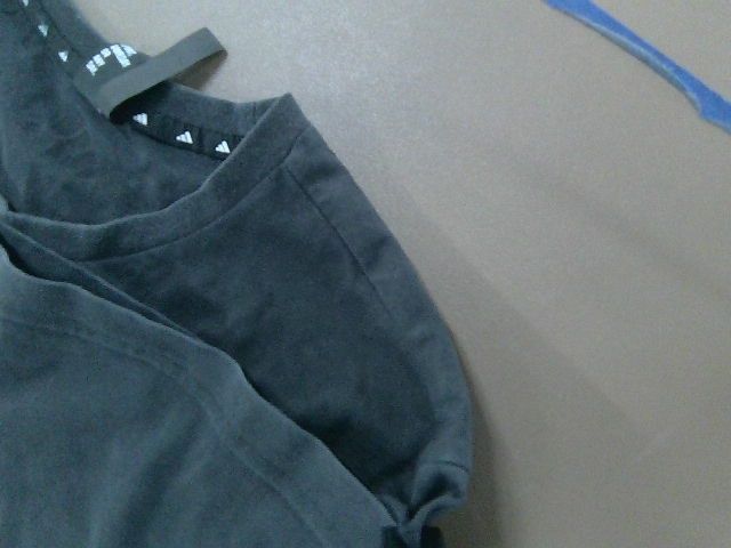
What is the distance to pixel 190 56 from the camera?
223mm

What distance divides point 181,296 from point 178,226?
0.091 feet

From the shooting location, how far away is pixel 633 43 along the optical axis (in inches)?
7.26

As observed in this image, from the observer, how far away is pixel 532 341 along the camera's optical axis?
0.179 metres

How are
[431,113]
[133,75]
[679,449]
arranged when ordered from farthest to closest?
[133,75], [431,113], [679,449]

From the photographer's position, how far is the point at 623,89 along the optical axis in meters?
0.183

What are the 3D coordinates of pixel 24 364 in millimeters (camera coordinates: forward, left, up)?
(210, 136, -37)

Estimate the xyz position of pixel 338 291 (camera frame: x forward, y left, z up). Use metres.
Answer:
(0.195, 0.010, -0.007)

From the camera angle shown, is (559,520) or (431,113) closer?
(559,520)

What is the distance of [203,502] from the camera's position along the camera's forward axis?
188 mm

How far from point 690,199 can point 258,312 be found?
15.5cm

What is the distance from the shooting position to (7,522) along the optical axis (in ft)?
0.674

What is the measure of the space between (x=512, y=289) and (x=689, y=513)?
87mm

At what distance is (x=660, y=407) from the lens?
0.550ft

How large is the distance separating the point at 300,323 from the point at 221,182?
64 mm

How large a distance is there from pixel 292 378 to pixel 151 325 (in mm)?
59

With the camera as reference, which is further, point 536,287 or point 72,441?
point 72,441

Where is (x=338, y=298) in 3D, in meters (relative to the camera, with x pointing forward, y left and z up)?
(0.194, 0.010, -0.010)

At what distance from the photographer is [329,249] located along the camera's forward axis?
19.7cm

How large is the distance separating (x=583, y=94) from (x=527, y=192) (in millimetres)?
40

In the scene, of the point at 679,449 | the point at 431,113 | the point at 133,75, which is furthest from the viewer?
the point at 133,75

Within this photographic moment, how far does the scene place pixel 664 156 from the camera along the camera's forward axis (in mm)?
177

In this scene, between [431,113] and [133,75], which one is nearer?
[431,113]
